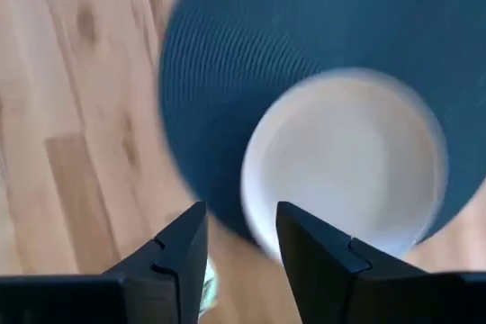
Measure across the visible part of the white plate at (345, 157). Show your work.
True size ~ 19.8 cm
Edge pixels: (242, 166), (445, 160)
Apparent size = sqrt((445 - 242)**2 + (166 - 160)**2) = 203 px
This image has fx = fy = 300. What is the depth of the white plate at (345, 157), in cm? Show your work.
Distance = focal length * true size / apparent size = 300 * 19.8 / 203 = 29.3 cm
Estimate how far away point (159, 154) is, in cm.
29.8
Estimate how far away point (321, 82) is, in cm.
26.9
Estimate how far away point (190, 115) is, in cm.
29.3
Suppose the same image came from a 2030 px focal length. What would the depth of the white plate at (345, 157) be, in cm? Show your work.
Distance = focal length * true size / apparent size = 2030 * 19.8 / 203 = 198.0 cm
